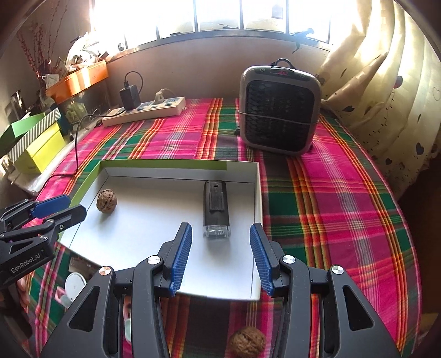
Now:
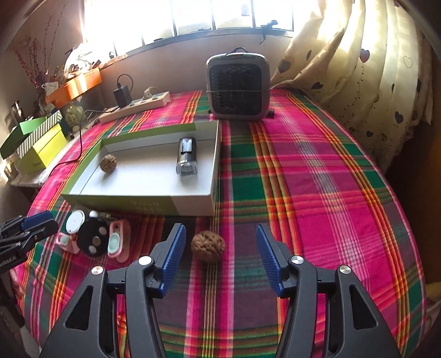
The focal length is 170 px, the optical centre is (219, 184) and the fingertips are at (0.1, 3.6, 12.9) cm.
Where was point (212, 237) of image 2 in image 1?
[255, 339]
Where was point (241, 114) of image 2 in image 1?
[279, 148]
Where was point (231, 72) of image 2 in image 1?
[275, 92]
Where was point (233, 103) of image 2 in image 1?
[271, 133]
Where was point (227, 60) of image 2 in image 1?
[271, 77]
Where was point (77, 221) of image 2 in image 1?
[77, 287]
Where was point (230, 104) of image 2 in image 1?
[267, 133]
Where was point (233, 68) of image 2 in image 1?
[278, 88]
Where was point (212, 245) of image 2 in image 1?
[255, 347]
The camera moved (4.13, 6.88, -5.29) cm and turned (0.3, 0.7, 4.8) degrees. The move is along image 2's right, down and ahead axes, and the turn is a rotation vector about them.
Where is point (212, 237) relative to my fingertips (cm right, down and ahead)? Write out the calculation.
Same point in image 1: (255, 339)
Lens distortion: too large to triangulate
Estimated depth ≈ 13.7 cm
Right of the camera = (x − centre x) × depth ÷ focal length = (212 − 219) × 13.7 ÷ 170 = -0.6 cm
Down from the camera = (y − centre y) × depth ÷ focal length = (237 − 184) × 13.7 ÷ 170 = 4.3 cm
From the fingertips = (right, down, depth) − fingertips = (-0.6, 4.3, 13.7) − (0.1, 3.6, 12.9) = (-0.7, 0.7, 0.8) cm
Between the fingers? maybe
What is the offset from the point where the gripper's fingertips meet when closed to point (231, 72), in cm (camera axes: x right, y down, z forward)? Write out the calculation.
Same point in image 1: (275, 92)
Lens distortion: too large to triangulate
Estimated depth ≈ 24.2 cm
Right of the camera ≈ 2.1 cm
Down from the camera ≈ -19.2 cm
From the fingertips = (right, down, depth) − fingertips = (2.1, -19.2, 24.2) − (0.1, 3.6, 12.9) = (2.0, -22.8, 11.3) cm
Between the fingers? no
